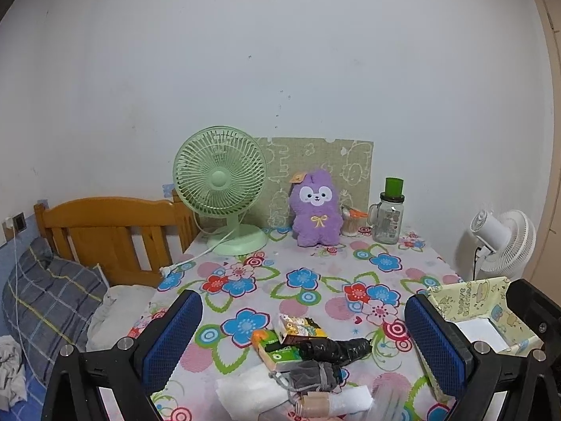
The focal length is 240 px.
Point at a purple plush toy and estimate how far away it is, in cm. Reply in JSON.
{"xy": [318, 221], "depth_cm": 65.9}
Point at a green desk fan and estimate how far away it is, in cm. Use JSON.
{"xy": [219, 173], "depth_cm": 49.3}
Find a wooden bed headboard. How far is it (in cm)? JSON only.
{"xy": [98, 225], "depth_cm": 70.2}
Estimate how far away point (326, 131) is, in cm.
70.4
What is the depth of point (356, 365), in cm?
31.2
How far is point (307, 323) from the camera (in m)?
0.365
